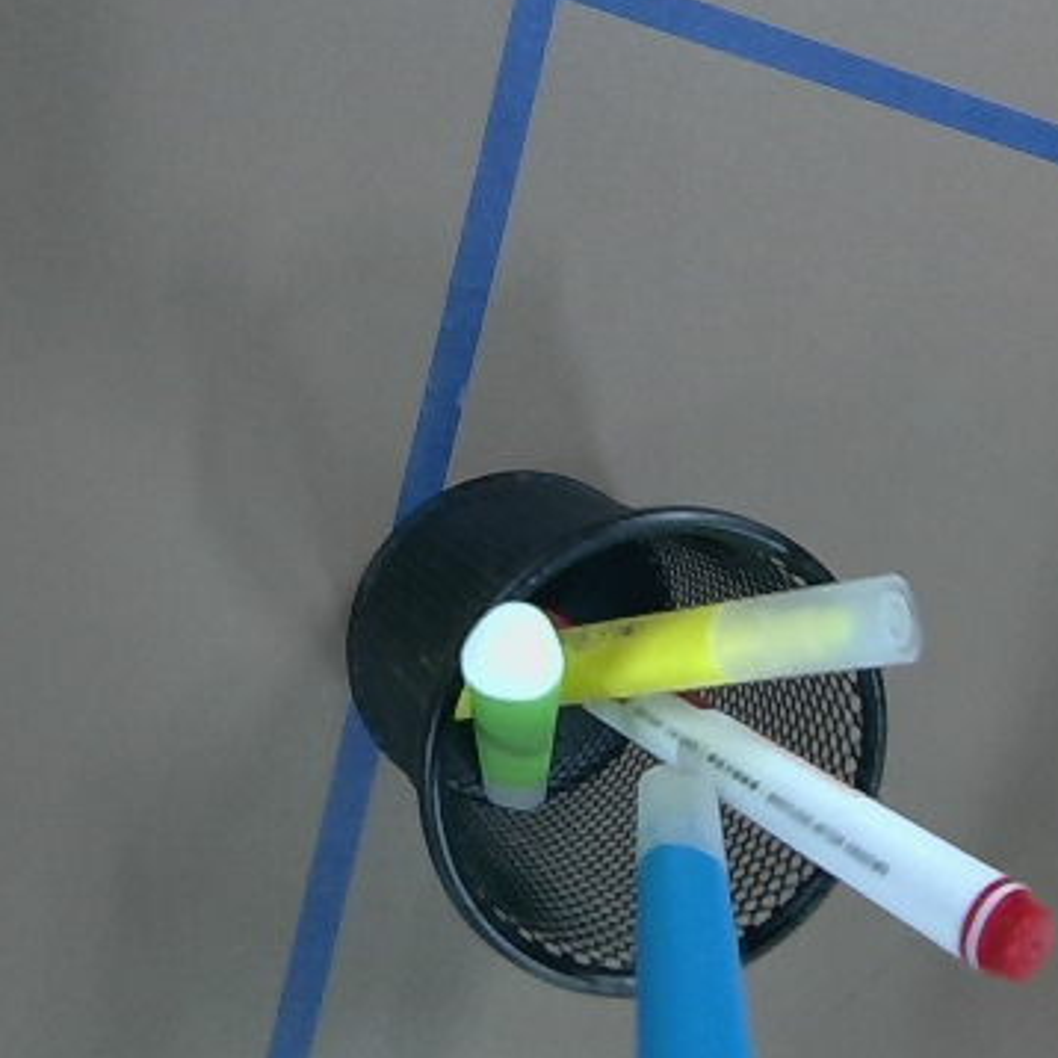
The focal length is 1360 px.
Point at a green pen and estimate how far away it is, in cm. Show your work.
Pixel: (512, 648)
Endpoints: (474, 706), (560, 706)
Size in pixels = 560 - 474 = 86 px
True size ≈ 1.4 cm
Depth = focal length * true size / size in pixels = 1360 * 1.4 / 86 = 22.1 cm
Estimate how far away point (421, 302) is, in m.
0.32
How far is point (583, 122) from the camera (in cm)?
32.9
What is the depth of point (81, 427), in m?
0.30
